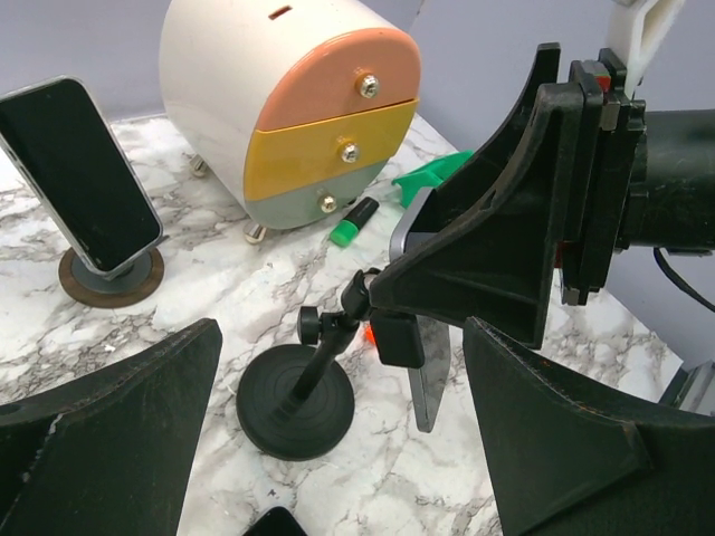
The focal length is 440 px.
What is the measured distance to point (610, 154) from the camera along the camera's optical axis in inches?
5.69

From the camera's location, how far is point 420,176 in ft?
1.973

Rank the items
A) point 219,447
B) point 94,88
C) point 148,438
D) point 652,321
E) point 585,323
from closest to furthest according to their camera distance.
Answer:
1. point 148,438
2. point 219,447
3. point 94,88
4. point 585,323
5. point 652,321

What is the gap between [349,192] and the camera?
0.554 m

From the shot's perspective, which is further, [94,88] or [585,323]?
[585,323]

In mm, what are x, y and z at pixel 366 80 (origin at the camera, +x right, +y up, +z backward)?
(5, 178, -402)

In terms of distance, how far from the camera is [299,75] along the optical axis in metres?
0.356

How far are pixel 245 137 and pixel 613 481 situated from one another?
38.0 cm

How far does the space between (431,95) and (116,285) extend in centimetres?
66.8

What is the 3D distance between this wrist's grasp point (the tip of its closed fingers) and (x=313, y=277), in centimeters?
37.4

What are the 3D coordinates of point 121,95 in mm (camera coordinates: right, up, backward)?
(-315, 233, -568)

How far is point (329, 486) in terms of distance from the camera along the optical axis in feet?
1.261

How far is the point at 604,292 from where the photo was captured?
0.689m

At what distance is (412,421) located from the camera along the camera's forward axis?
0.449 m

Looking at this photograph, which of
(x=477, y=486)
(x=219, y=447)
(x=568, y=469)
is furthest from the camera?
(x=477, y=486)

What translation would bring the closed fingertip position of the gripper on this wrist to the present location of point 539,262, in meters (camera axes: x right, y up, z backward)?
(0.073, 0.023, -0.014)

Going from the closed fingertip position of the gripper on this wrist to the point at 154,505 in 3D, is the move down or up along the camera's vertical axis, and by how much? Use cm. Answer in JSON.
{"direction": "down", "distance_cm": 3.5}

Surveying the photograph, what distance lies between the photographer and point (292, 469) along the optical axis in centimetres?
38.3

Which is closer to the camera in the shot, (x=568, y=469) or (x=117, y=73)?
(x=568, y=469)

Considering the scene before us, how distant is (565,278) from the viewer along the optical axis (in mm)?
182

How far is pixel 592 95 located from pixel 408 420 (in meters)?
0.380

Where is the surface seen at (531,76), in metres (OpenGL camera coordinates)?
(0.083, 0.096, -0.212)

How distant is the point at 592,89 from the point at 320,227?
1.506 ft

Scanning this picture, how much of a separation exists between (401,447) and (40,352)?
13.28 inches

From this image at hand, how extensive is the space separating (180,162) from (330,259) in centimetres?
23.4

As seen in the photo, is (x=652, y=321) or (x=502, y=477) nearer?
(x=502, y=477)

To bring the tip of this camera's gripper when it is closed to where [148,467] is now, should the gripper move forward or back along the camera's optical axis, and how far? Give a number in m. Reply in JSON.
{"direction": "back", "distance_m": 0.051}
